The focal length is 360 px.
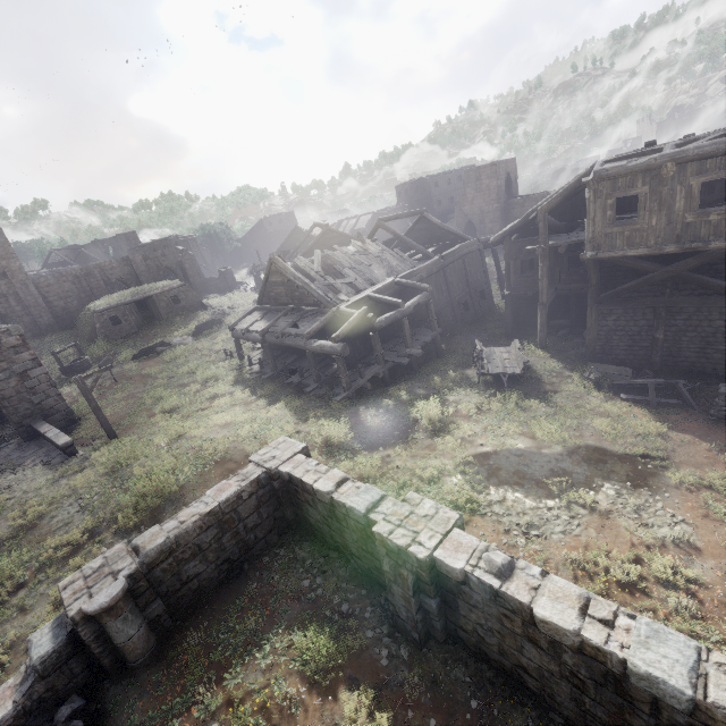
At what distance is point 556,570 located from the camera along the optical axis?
334 inches

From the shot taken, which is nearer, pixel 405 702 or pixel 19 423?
pixel 405 702

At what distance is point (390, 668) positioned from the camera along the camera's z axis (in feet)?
23.2

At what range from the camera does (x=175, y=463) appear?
13555 millimetres

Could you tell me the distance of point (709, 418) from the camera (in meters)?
12.8

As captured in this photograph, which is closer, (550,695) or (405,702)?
(550,695)

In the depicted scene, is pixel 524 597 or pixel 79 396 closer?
pixel 524 597

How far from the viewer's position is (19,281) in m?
32.2

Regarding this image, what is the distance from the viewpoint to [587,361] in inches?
719

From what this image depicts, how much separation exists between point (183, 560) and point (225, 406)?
36.3 feet

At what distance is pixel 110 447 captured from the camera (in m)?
15.7

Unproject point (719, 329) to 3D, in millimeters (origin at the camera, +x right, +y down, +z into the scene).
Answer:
(14543, -1364, 14797)

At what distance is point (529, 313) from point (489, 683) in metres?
21.3

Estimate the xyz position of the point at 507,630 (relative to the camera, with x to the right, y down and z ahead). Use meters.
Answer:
(2.41, 4.45, 6.05)

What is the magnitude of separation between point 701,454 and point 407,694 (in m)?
11.3

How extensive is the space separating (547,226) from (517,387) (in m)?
7.75

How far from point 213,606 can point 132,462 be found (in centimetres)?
764

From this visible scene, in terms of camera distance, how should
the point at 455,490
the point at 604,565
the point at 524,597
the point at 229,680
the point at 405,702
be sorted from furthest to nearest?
the point at 455,490, the point at 604,565, the point at 229,680, the point at 405,702, the point at 524,597

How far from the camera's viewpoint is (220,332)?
3130 centimetres

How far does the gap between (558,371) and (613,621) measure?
46.9ft

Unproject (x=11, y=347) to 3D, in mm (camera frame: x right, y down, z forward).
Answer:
(-16669, -727, 17234)

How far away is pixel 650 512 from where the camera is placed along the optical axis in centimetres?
961

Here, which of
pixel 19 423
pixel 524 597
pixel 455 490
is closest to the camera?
pixel 524 597
